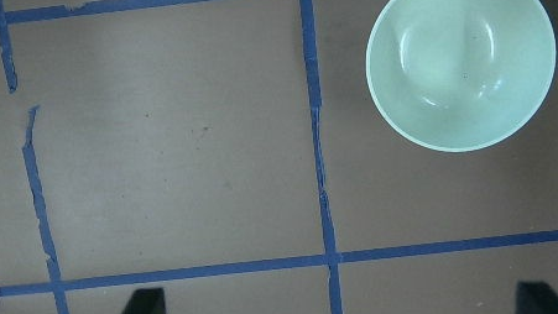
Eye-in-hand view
Ignoring sideways offset, the green bowl at <460, 52> is ahead of the fingertips along the gripper's axis by 307 millimeters.
To point right at the green bowl at <460, 52>, I need to shift 120 millimeters right and 54 millimeters up.
